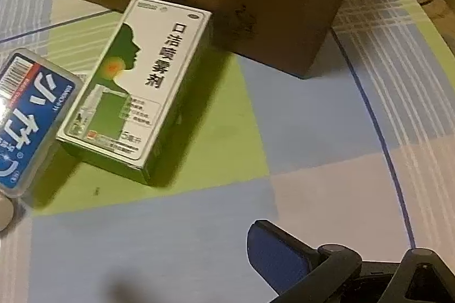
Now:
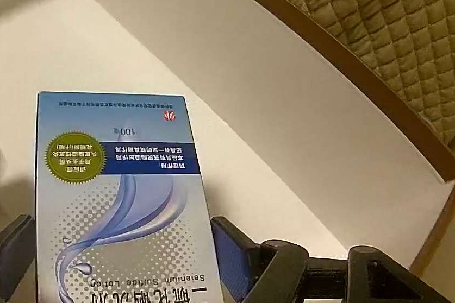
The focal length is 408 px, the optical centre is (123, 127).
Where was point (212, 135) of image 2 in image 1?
out of view
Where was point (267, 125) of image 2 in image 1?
out of view
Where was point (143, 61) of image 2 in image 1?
out of view
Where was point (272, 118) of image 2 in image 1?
out of view
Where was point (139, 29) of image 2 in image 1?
out of view
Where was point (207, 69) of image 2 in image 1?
out of view
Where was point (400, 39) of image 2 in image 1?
out of view
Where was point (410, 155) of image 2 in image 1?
out of view
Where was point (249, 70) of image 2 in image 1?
out of view
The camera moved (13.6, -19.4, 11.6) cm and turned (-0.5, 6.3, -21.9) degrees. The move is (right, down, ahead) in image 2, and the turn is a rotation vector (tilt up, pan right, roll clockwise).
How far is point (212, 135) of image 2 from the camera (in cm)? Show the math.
In image 1: out of view, so can't triangulate
Depth by eye ≈ 27.6 cm
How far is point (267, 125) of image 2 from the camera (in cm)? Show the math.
In image 1: out of view, so can't triangulate
Depth by eye ≈ 24.3 cm
